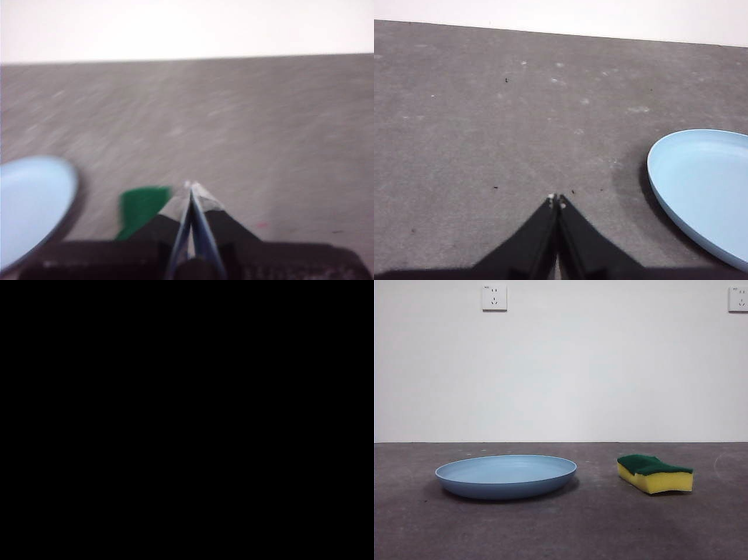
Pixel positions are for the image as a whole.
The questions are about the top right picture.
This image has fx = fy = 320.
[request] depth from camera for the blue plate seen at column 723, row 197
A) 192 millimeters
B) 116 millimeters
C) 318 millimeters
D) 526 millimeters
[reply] C
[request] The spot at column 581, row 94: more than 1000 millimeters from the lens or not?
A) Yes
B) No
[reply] B
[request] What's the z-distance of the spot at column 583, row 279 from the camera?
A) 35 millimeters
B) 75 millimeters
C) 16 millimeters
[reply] B
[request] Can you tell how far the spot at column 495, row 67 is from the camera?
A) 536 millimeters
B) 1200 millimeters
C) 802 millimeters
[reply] A
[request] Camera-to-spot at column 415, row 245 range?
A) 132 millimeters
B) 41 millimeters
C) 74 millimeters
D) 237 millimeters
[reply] D
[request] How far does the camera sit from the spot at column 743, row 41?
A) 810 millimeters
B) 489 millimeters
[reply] A
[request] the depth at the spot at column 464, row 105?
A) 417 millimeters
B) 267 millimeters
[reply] A
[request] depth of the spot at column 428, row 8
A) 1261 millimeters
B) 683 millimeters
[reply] B
